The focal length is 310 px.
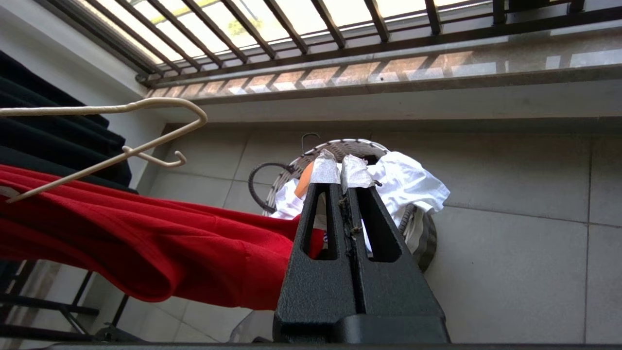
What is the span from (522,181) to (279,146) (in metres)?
0.85

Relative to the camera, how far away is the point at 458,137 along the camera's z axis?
963mm

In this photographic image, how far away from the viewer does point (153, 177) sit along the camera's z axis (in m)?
1.72

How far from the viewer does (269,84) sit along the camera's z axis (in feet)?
3.47

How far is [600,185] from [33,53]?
6.263ft

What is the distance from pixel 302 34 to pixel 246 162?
0.62 m

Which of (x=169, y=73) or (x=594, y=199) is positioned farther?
(x=169, y=73)

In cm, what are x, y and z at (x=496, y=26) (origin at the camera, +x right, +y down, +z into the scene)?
(39.0, -31.6, 66.7)

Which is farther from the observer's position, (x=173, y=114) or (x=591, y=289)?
(x=173, y=114)

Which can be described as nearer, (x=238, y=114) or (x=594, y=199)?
(x=594, y=199)

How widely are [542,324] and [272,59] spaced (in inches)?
39.82

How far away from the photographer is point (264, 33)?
39.53 inches

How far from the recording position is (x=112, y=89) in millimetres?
1447

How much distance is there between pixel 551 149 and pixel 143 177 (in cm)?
174.6

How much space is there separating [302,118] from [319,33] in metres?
0.32

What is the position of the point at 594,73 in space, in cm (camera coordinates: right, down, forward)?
(56.2, -20.5, 62.8)

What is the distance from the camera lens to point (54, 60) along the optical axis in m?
1.27

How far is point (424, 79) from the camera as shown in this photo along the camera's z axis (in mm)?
781

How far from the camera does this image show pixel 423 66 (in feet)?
2.59

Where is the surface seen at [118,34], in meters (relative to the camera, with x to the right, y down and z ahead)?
(-0.802, -0.577, 1.279)

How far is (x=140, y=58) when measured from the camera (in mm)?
1351
